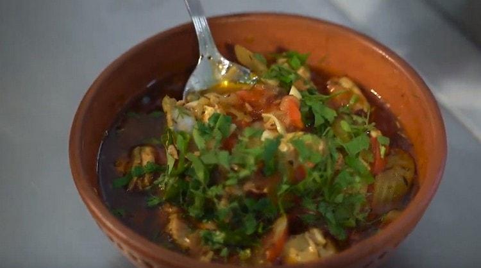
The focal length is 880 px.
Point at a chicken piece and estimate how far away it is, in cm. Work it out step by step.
Position in the image: (187, 234)
Edge pixels: (162, 207), (210, 260)
Span in pixels = √((210 − 162)² + (260 − 207)²) = 72 px
Real span ≈ 3.3 cm
Depth = focal length × real span ÷ span in pixels = 880 × 3.3 ÷ 72 = 40.3 cm
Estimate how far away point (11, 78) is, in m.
0.544
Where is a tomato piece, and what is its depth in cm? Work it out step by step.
Position in the image: (276, 239)
Edge pixels: (269, 261), (284, 215)
Span in pixels = √((284 − 269)² + (261 − 215)²) = 48 px
Real span ≈ 2.3 cm
Depth = focal length × real span ÷ span in pixels = 880 × 2.3 ÷ 48 = 42.2 cm
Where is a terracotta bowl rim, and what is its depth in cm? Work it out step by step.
Position in the image: (186, 261)
Edge pixels: (71, 168), (446, 148)
Span in pixels = √((446 − 71)² + (168 − 148)²) = 376 px
Real span ≈ 16.8 cm
Depth = focal length × real span ÷ span in pixels = 880 × 16.8 ÷ 376 = 39.3 cm
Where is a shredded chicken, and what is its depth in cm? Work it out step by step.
Position in the image: (307, 247)
Edge pixels: (283, 252), (332, 242)
Span in pixels = √((332 − 283)² + (252 − 242)²) = 50 px
Real span ≈ 2.3 cm
Depth = focal length × real span ÷ span in pixels = 880 × 2.3 ÷ 50 = 40.5 cm
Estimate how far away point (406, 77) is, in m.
0.453
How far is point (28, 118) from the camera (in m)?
0.519
